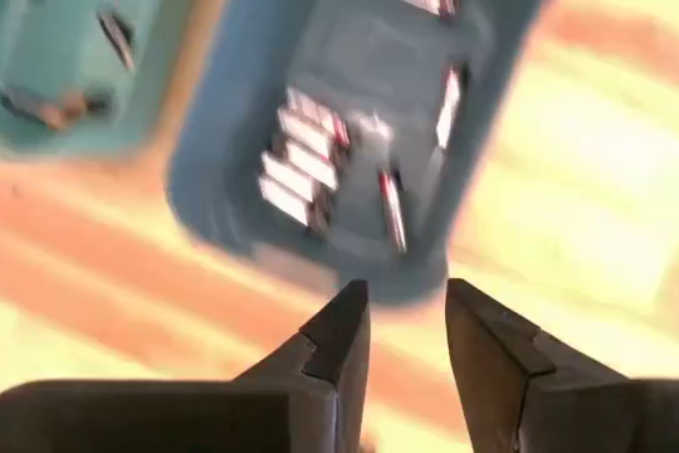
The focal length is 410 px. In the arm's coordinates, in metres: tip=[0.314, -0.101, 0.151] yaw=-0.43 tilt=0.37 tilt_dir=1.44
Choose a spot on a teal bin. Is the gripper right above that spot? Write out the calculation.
Teal bin: at (37, 50)
Going straight down, the gripper lands at: (406, 257)
Offset right in the picture: about -0.249 m
Offset up in the picture: about 0.137 m
Picture right, in the arm's axes = (cos(yaw), sin(yaw)) = (cos(-0.43), sin(-0.43)) = (0.909, -0.417)
Picture up, in the arm's axes = (-sin(yaw), cos(yaw)) = (0.417, 0.909)
Move = offset right * picture right + offset up * picture up = -0.249 * (0.909, -0.417) + 0.137 * (0.417, 0.909) = (-0.169, 0.228) m
Goal = tip + move = (0.314, -0.101) + (-0.169, 0.228) = (0.145, 0.127) m
Length of the move = sqrt((-0.169)^2 + 0.228^2) = 0.284 m
Lined up (within 0.02 m)? 0.284 >= 0.02, so no
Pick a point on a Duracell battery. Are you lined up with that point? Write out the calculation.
Duracell battery: at (389, 175)
Going straight down, the gripper lands at: (406, 257)
Offset right in the picture: about -0.011 m
Offset up in the picture: about 0.052 m
Picture right, in the arm's axes = (cos(yaw), sin(yaw)) = (cos(-0.43), sin(-0.43)) = (0.909, -0.417)
Picture up, in the arm's axes = (-sin(yaw), cos(yaw)) = (0.417, 0.909)
Move = offset right * picture right + offset up * picture up = -0.011 * (0.909, -0.417) + 0.052 * (0.417, 0.909) = (0.012, 0.052) m
Goal = tip + move = (0.314, -0.101) + (0.012, 0.052) = (0.326, -0.049) m
Length of the move = sqrt(0.012^2 + 0.052^2) = 0.053 m
Lined up (within 0.02 m)? 0.053 >= 0.02, so no
